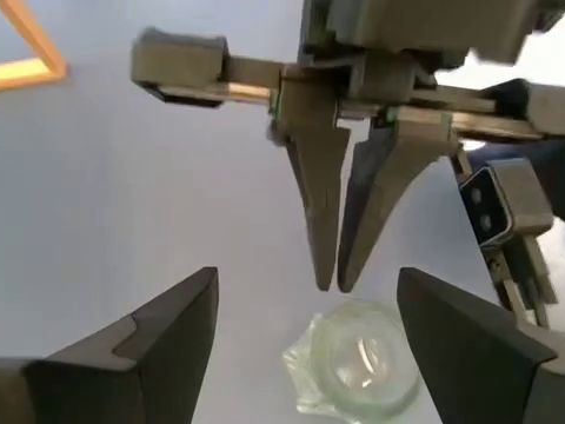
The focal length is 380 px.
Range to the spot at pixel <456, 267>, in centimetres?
25.9 cm
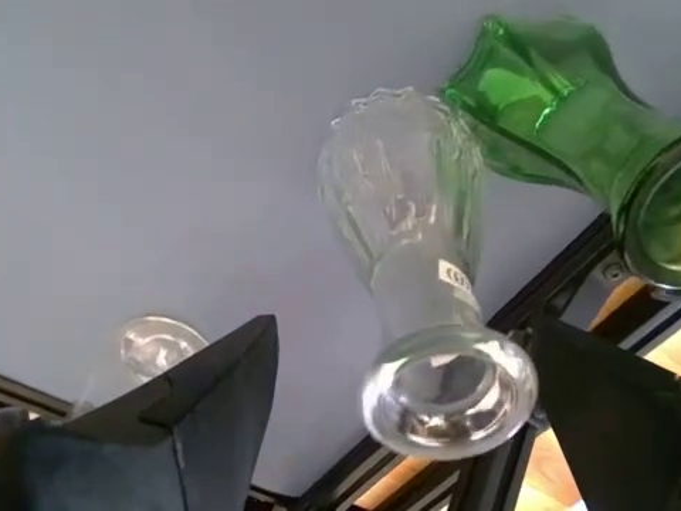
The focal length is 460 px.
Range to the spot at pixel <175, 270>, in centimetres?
25.0 cm
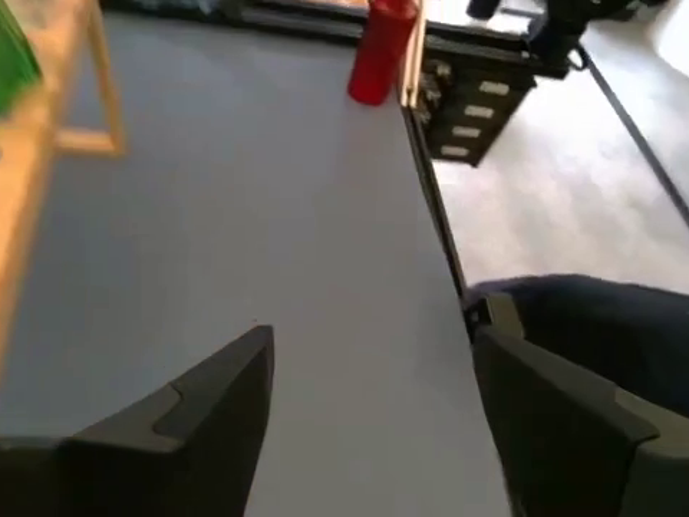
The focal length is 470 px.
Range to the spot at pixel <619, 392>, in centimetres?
7.2 cm
